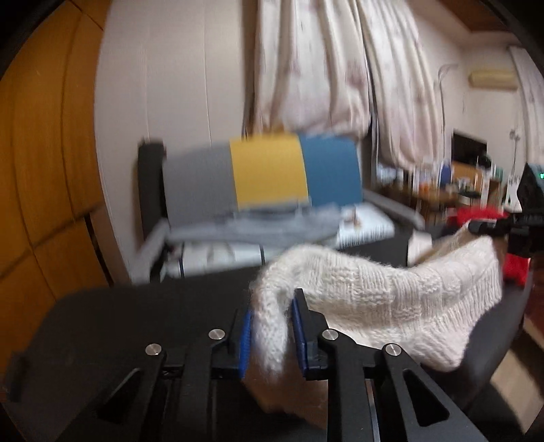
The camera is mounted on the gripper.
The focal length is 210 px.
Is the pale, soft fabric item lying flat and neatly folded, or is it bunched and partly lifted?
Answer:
It is bunched and partly lifted.
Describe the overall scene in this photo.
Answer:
Black gripper fingers are at a cream, fluffy piece of fabric above a dark surface, and another black gripper is at its far end on the right. Behind it is a room with pale curtains, a panel in grey, yellow and blue, and brown wooden furniture. Parts of the view are blurred.
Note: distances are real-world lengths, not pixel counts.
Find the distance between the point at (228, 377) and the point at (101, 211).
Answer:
149.3 cm
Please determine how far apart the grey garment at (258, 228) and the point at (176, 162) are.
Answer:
58.2 cm
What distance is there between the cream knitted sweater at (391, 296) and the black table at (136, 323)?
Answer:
47.5 cm
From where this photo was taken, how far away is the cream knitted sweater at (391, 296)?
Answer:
11.8 cm
